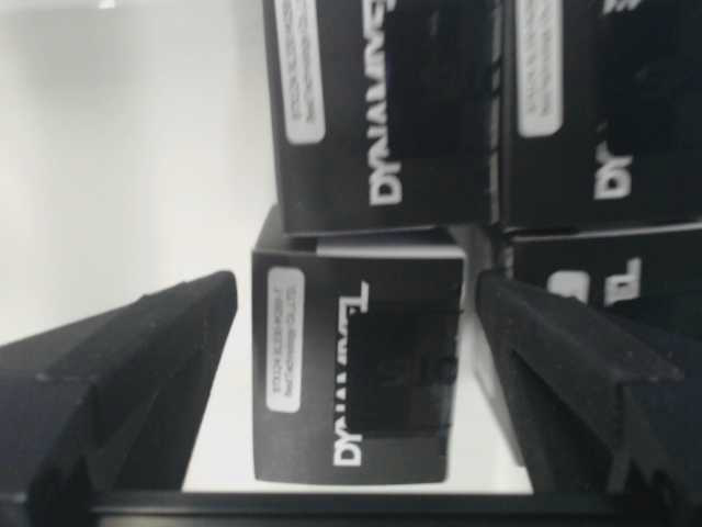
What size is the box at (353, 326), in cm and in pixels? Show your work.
Physical span ≈ 5.8 cm
Edge pixels: (341, 484), (360, 237)
Span in the image = √((360 - 341)² + (484 - 237)²) = 248 px
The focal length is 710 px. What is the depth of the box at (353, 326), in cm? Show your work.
Distance from the camera = focal length · physical span / span in the image = 710 · 5.8 / 248 = 16.6 cm
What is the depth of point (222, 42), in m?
0.188
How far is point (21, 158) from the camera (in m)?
0.198
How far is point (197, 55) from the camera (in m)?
0.190
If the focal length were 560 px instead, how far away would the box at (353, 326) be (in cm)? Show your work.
Distance from the camera = focal length · physical span / span in the image = 560 · 5.8 / 248 = 13.1 cm
